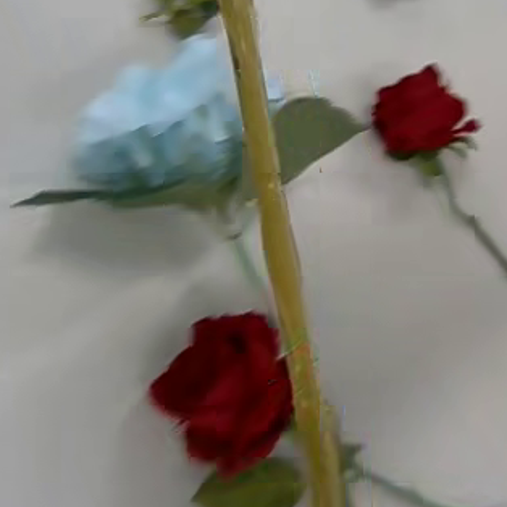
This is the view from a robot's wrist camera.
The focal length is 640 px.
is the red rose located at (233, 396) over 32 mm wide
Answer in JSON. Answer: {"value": true}
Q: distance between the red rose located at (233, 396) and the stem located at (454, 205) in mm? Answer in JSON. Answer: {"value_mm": 305}
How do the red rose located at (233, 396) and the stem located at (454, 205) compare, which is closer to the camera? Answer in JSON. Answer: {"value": "red rose"}
